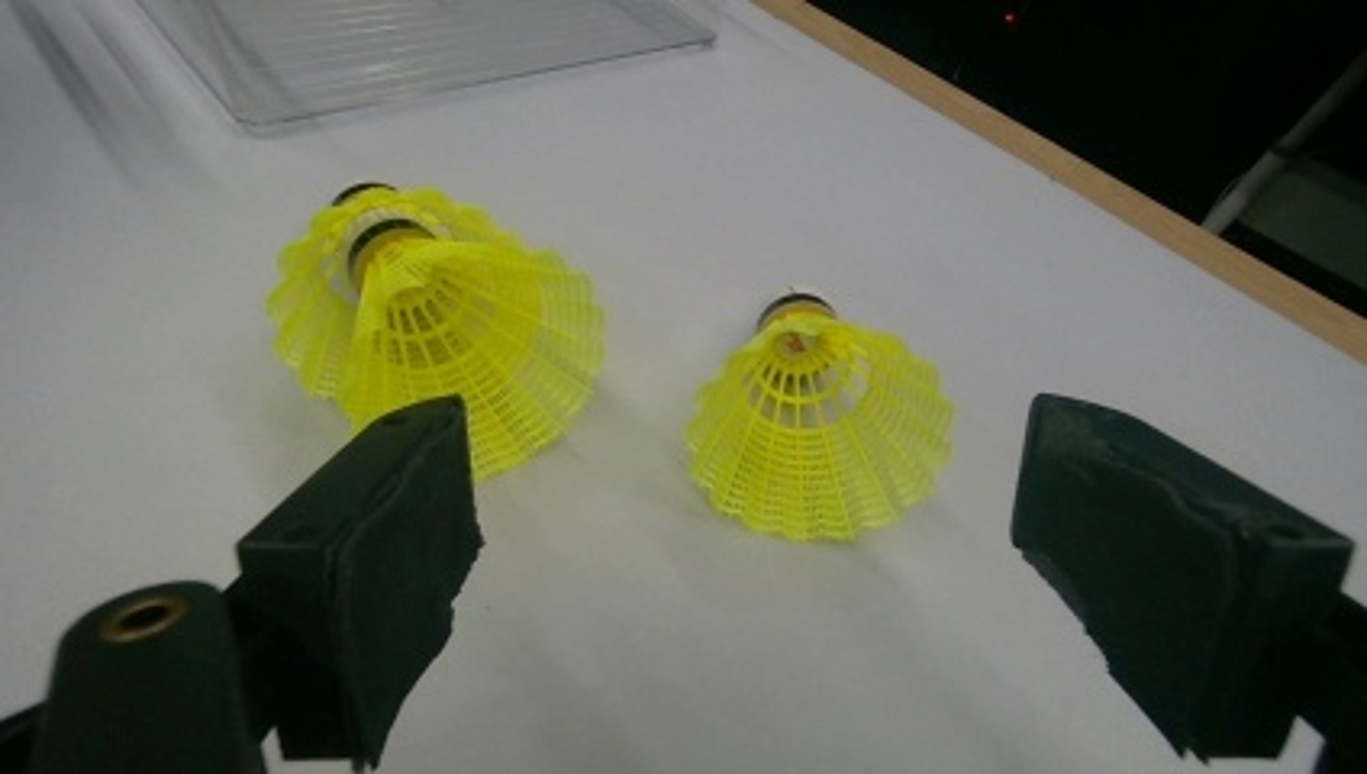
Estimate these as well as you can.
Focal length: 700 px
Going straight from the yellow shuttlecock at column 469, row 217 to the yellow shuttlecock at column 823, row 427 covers 114 millimetres.
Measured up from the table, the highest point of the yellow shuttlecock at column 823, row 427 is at 48 millimetres.
